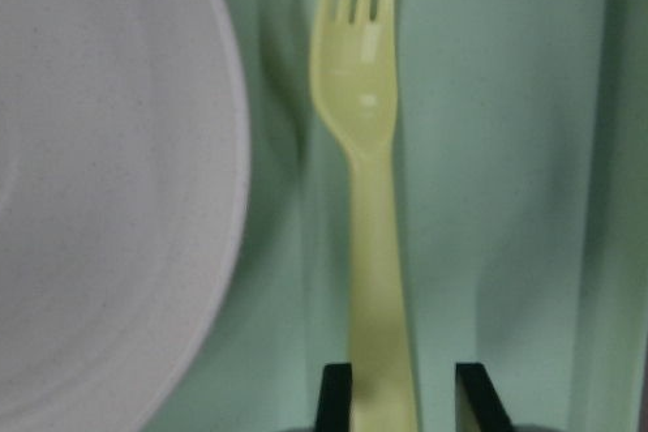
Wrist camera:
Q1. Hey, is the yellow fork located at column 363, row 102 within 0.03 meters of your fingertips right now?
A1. No.

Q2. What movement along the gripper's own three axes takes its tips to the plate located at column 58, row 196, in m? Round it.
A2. Shift 0.09 meters left, 0.05 meters up and 0.00 meters forward.

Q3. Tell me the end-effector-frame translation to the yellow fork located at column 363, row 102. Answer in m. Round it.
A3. In the tool frame, the offset from the fingertips to the yellow fork located at column 363, row 102 is 0.01 meters left, 0.08 meters up and 0.01 meters forward.

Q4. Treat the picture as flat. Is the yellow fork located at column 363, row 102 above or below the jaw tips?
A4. In the picture, the yellow fork located at column 363, row 102 is above the jaw tips.

